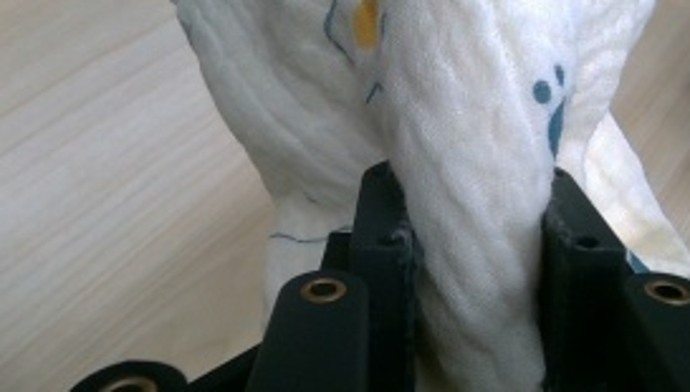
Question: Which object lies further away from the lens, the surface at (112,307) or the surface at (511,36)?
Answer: surface at (112,307)

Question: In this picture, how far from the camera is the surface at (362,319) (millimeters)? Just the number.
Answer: 66

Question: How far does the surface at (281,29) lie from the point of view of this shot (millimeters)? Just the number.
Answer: 97

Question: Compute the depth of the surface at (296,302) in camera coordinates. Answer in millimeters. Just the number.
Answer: 69

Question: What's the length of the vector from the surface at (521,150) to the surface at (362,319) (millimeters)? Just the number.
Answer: 33

